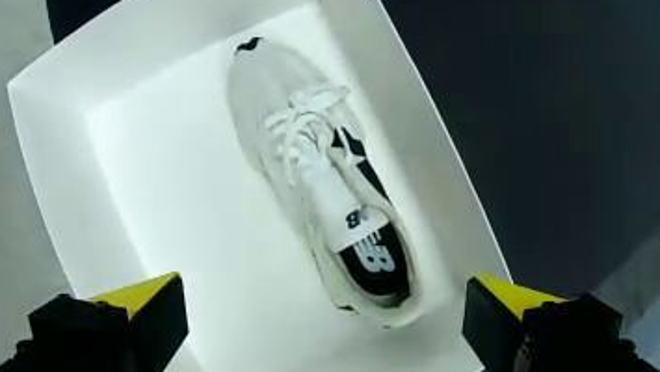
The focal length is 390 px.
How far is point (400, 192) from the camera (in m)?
0.404
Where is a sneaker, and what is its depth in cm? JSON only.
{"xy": [320, 190], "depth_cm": 30.8}
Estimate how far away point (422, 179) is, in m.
0.361
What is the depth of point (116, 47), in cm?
30.5
